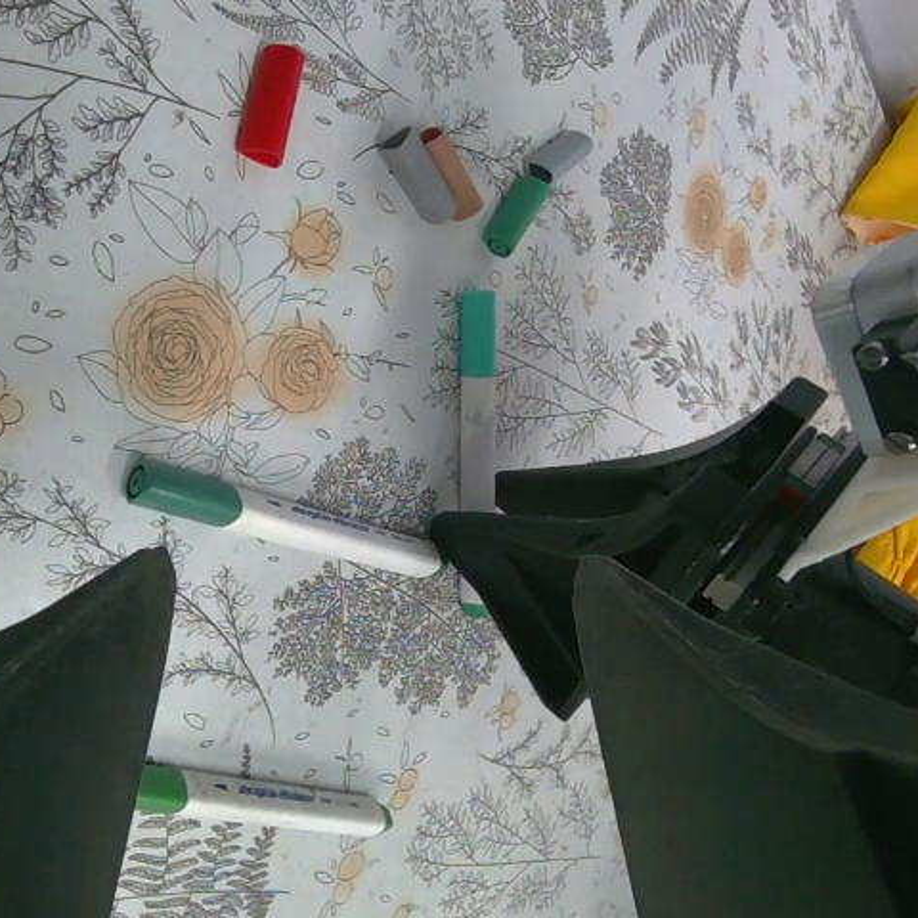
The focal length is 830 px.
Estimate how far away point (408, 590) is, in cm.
29.8
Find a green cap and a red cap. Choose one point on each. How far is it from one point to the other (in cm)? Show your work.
Green cap: pixel (163, 488), depth ≈ 21.6 cm
Red cap: pixel (276, 77), depth ≈ 22.2 cm
Difference across the image ≈ 11.5 cm
Depth difference = 22.2 − 21.6 = 0.6 cm
Distance = √(difference across the image² + depth difference²) = √(11.5² + 0.6²) = 11.5 cm
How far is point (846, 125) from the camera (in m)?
0.496
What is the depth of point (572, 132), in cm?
31.4
